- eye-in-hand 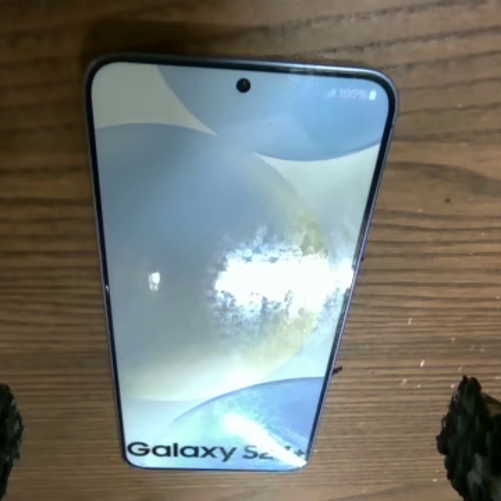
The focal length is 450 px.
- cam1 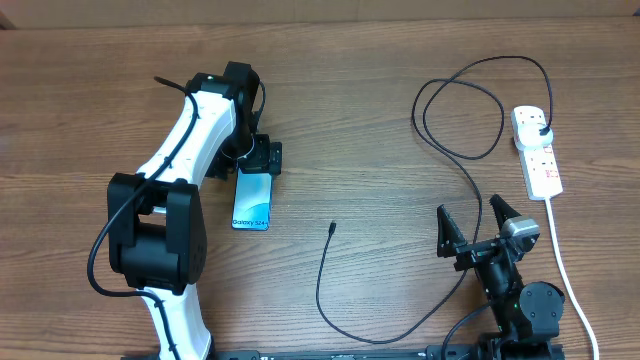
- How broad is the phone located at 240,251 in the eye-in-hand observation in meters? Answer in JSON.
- {"value_m": 0.077}
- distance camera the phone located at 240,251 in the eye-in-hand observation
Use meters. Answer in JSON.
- {"value_m": 0.131}
